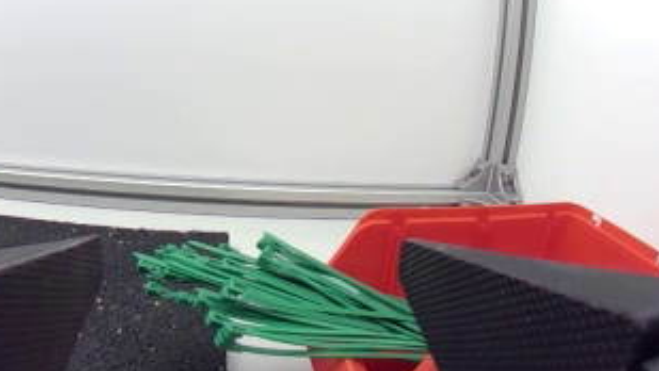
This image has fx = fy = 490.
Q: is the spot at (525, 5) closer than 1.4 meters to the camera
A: Yes
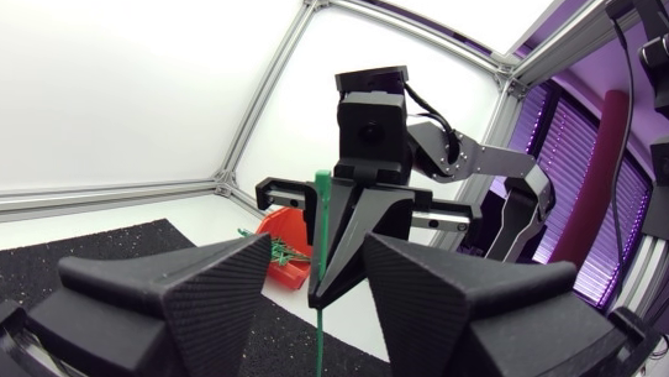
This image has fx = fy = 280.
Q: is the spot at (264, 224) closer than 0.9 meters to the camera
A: Yes
